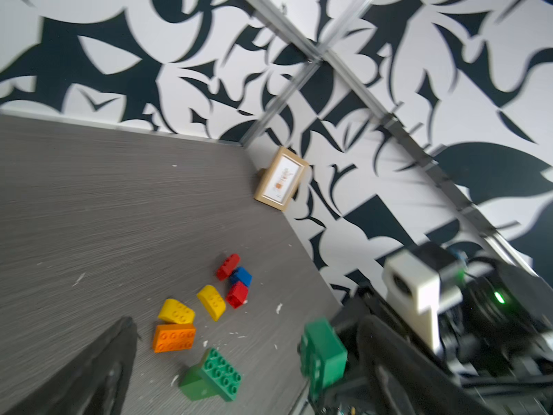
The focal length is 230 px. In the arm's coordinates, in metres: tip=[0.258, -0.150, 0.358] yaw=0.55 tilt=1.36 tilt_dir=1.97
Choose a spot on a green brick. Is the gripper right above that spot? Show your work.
Green brick: pixel (323, 353)
Spot straight below the gripper: below the picture
Offset right in the picture ≈ 0.106 m
Offset up in the picture ≈ 0.021 m
Picture right, in the arm's axes = (cos(yaw), sin(yaw)) = (cos(0.55), sin(0.55)) = (0.853, 0.523)
Picture up, in the arm's axes = (-sin(yaw), cos(yaw)) = (-0.523, 0.853)
Move = offset right * picture right + offset up * picture up = 0.106 * (0.853, 0.523) + 0.021 * (-0.523, 0.853) = (0.079, 0.073) m
Target = tip + move = (0.258, -0.150) + (0.079, 0.073) = (0.337, -0.077) m
Length of the move = sqrt(0.079^2 + 0.073^2) = 0.108 m
Lined up (within 0.02 m)? 0.108 >= 0.02, so no
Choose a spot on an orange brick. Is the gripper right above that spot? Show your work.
Orange brick: pixel (173, 336)
Spot straight below the gripper: below the picture
Offset right in the picture ≈ 0.091 m
Offset up in the picture ≈ 0.108 m
Picture right, in the arm's axes = (cos(yaw), sin(yaw)) = (cos(0.55), sin(0.55)) = (0.853, 0.523)
Picture up, in the arm's axes = (-sin(yaw), cos(yaw)) = (-0.523, 0.853)
Move = offset right * picture right + offset up * picture up = 0.091 * (0.853, 0.523) + 0.108 * (-0.523, 0.853) = (0.021, 0.140) m
Target = tip + move = (0.258, -0.150) + (0.021, 0.140) = (0.279, -0.010) m
Length of the move = sqrt(0.021^2 + 0.140^2) = 0.142 m
Lined up (within 0.02 m)? 0.142 >= 0.02, so no
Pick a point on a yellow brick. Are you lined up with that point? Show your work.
Yellow brick: pixel (210, 298)
Spot straight below the gripper: below the picture
Offset right in the picture ≈ 0.155 m
Offset up in the picture ≈ 0.189 m
Picture right, in the arm's axes = (cos(yaw), sin(yaw)) = (cos(0.55), sin(0.55)) = (0.853, 0.523)
Picture up, in the arm's axes = (-sin(yaw), cos(yaw)) = (-0.523, 0.853)
Move = offset right * picture right + offset up * picture up = 0.155 * (0.853, 0.523) + 0.189 * (-0.523, 0.853) = (0.033, 0.242) m
Target = tip + move = (0.258, -0.150) + (0.033, 0.242) = (0.291, 0.092) m
Length of the move = sqrt(0.033^2 + 0.242^2) = 0.244 m
Lined up (within 0.02 m)? 0.244 >= 0.02, so no
